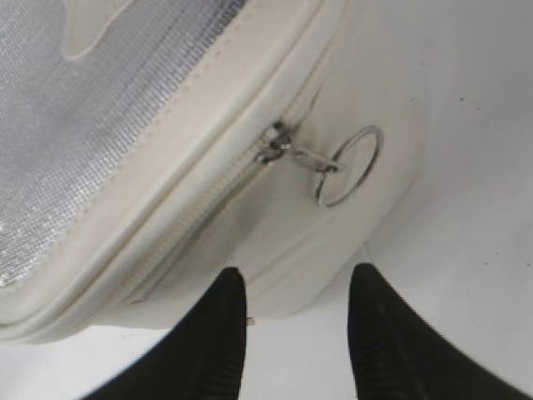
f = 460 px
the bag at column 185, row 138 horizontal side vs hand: Left.
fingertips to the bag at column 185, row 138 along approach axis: 9 mm.
